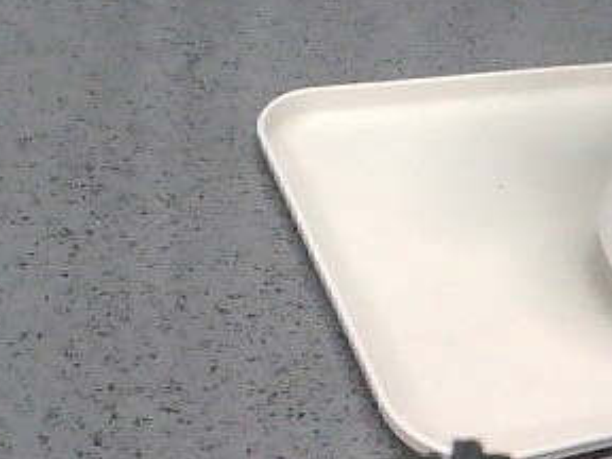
[request] At what distance from the camera does the spot at pixel <279, 15> appear?
[reply] 21.6 inches
[request] So is the spot at pixel <162, 392> further from the camera than 5 inches, would you say?
[reply] Yes
[request] If I'm looking through this camera, how far away is the spot at pixel <113, 315>?
[reply] 14.5 inches
[request] How far does the camera sit from the spot at pixel <149, 245>?
[reply] 15.7 inches
[request] Which one's nearer, the spot at pixel <13, 90> or the spot at pixel <579, 253>?
[reply] The spot at pixel <579, 253>
